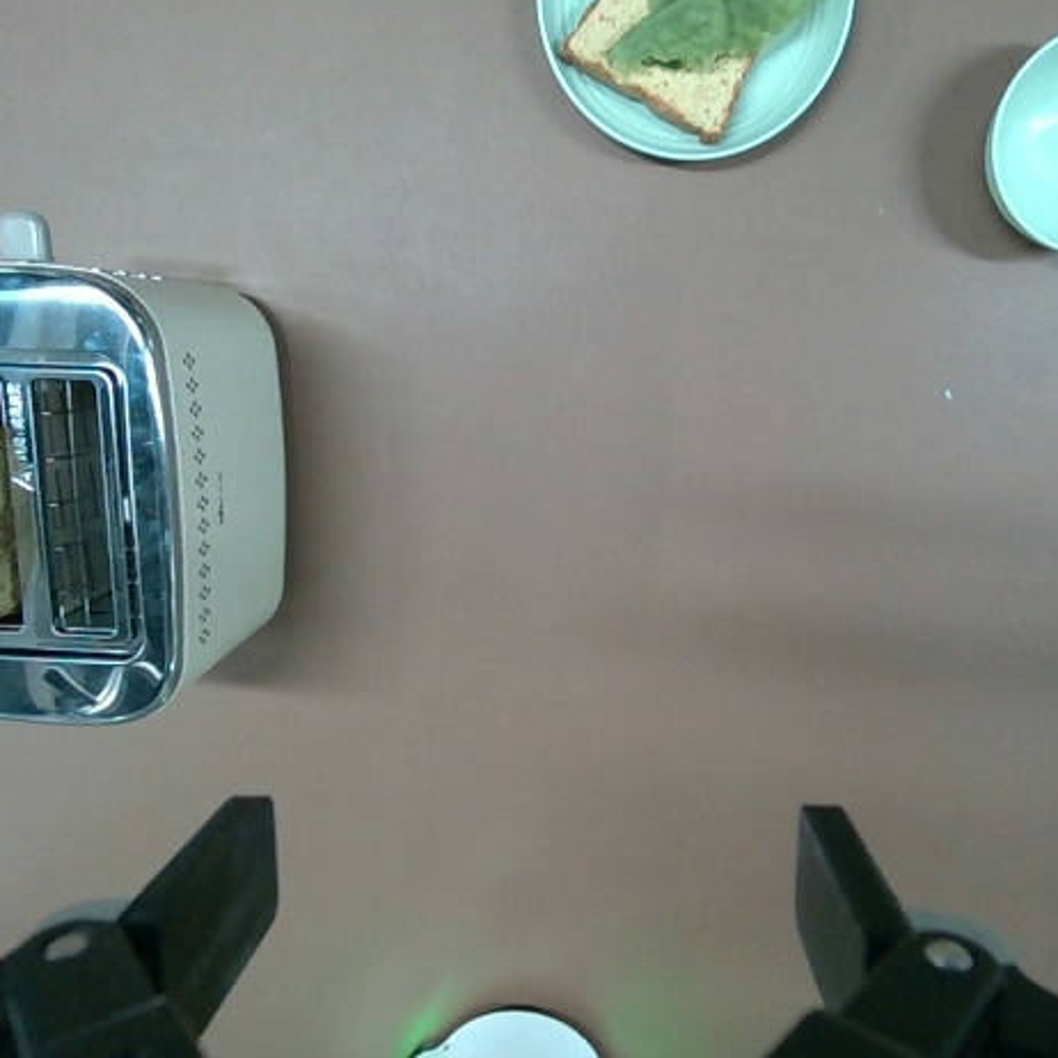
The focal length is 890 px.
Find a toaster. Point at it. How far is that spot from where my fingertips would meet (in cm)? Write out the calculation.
Where the fingertips would meet: at (537, 853), depth ≈ 16.4 cm
Toaster: at (131, 383), depth ≈ 45.5 cm
Ahead = object depth - fingertip depth = 45.5 - 16.4 = 29.1 cm
Right of the fingertips ≈ -22.8 cm
Down from the fingertips ≈ -13.2 cm
Total distance = √(ahead² + right² + down²) = √(29.1² + (-22.8)² + (-13.2)²) = 39.3 cm
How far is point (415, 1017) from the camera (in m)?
0.73
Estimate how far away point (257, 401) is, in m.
0.57
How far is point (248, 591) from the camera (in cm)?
57.9
